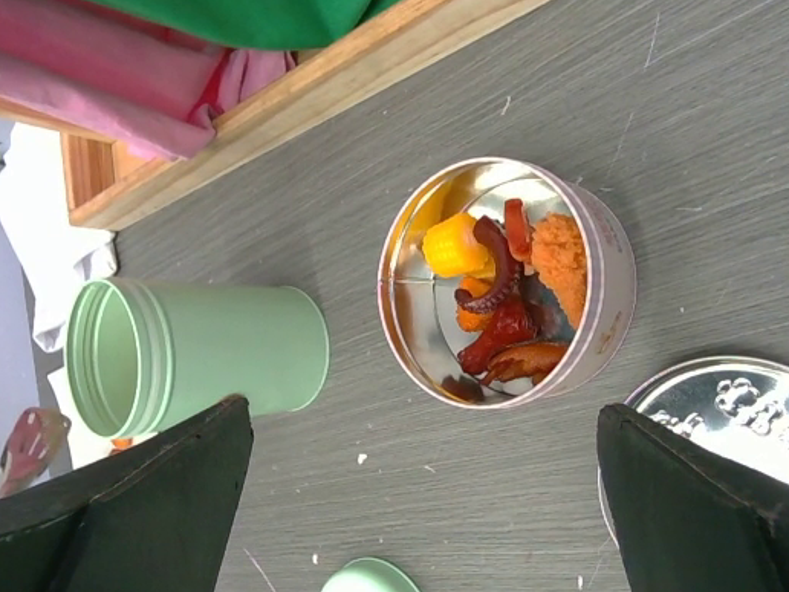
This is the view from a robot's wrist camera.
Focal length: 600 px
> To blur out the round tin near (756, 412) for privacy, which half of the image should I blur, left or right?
Right
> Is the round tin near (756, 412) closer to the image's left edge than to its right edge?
No
